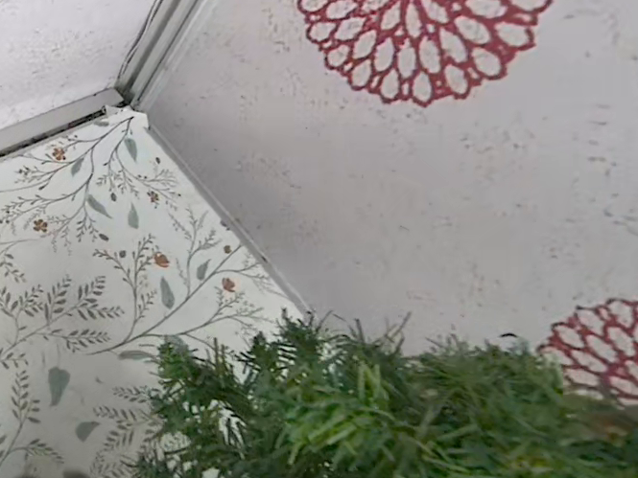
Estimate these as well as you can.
[INFO] proximity winner pixel (487, 439) vs pixel (147, 292): Pixel (487, 439).
[INFO] pixel (385, 447) or pixel (593, 54) farther away: Pixel (593, 54).
[INFO] measured depth of pixel (495, 169): 664 mm.
